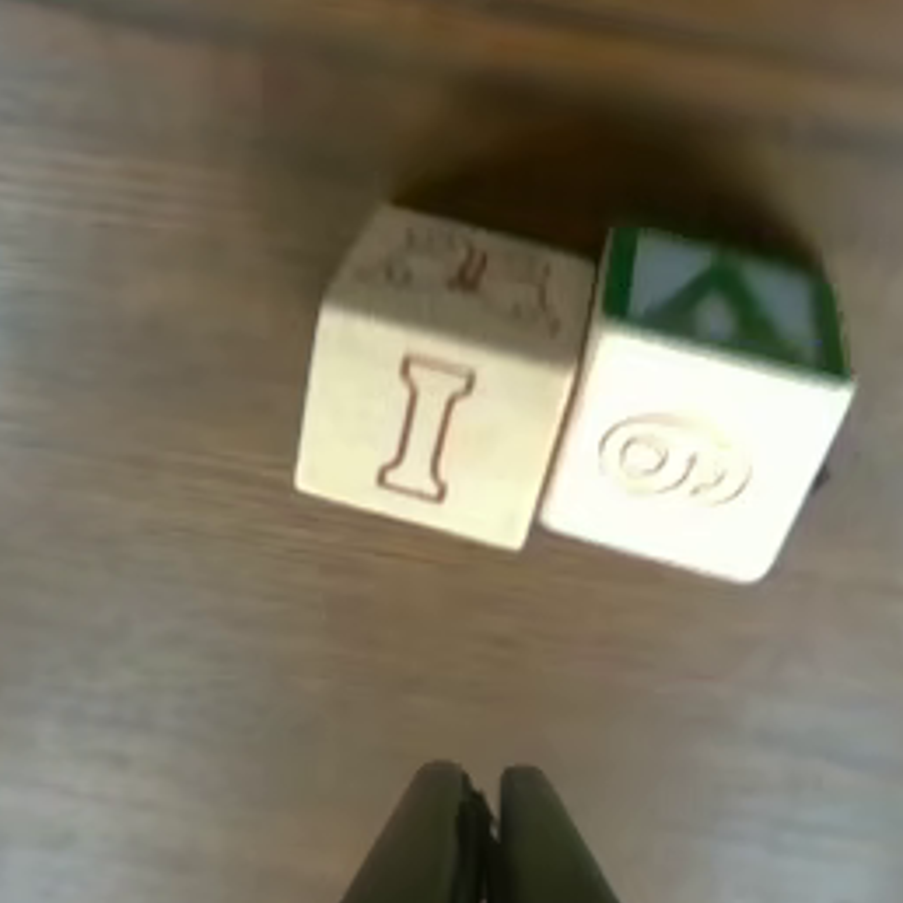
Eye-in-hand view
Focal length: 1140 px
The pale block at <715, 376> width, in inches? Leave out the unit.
1
